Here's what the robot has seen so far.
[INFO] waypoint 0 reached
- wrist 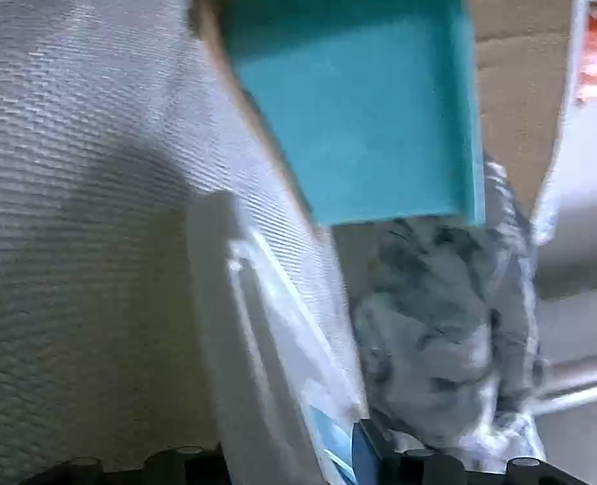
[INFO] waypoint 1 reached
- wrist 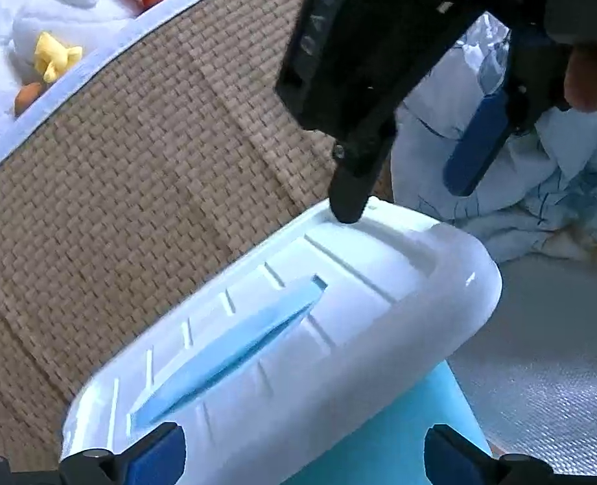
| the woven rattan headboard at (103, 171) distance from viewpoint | 48 centimeters |
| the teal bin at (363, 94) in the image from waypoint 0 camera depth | 30 centimeters |
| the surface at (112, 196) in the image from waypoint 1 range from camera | 48 centimeters |
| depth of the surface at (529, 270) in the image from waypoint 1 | 38 centimeters |
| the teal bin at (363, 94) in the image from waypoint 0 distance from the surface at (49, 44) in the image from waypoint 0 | 22 centimeters |
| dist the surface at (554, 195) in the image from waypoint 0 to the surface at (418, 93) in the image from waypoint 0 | 79 centimeters |
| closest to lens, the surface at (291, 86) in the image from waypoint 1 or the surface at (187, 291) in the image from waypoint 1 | the surface at (291, 86) in the image from waypoint 1 |
